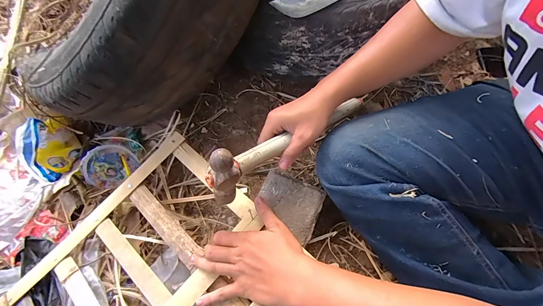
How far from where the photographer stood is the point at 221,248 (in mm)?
342

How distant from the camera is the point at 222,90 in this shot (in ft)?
1.926

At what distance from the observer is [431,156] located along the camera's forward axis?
33.4 centimetres

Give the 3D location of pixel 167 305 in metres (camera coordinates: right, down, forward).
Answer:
(-0.140, 0.205, 0.345)

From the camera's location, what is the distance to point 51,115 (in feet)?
1.620

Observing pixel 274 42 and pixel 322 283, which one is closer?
pixel 322 283

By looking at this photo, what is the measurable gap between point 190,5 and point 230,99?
26.3cm

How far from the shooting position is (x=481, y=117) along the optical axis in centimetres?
36.1

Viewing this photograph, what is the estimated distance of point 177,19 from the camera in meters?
0.322

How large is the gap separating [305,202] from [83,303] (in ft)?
1.223

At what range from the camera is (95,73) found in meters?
0.336

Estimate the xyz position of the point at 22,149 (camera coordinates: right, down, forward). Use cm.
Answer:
(-45.7, -0.7, 46.5)

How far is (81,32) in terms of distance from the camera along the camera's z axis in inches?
12.93

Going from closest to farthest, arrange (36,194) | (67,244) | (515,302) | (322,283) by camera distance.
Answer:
(322,283) → (515,302) → (67,244) → (36,194)

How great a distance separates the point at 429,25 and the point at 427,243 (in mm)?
285

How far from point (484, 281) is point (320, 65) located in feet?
1.321

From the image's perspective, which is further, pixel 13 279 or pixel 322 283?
pixel 13 279

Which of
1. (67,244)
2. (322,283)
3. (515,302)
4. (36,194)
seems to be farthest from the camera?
(36,194)

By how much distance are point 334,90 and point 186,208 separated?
33.8 cm

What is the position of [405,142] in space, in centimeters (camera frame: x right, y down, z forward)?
(17.8, -1.4, 34.4)

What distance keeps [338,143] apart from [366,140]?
3.6 cm

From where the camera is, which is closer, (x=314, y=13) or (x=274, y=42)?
(x=314, y=13)

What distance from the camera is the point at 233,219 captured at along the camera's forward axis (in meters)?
0.456
